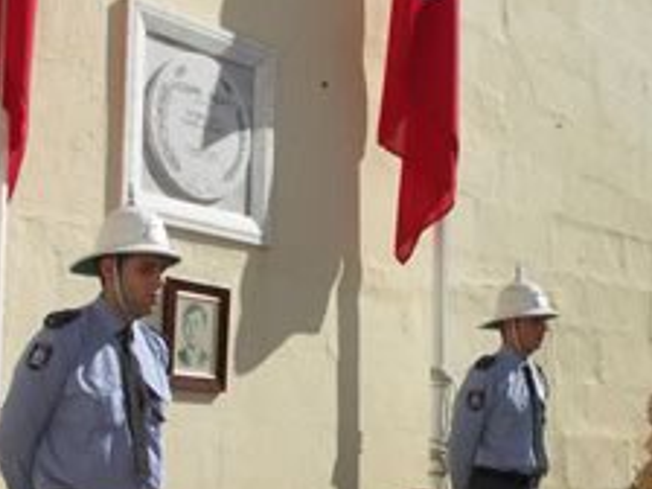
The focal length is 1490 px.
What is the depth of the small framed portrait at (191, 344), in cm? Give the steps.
Edges: (193, 281), (193, 394)
Actual span ≈ 38.1 cm
Span in the image = 394 - 281 = 113 px
Distance from the camera = focal length · actual span / span in the image = 1490 · 38.1 / 113 = 502.4 cm
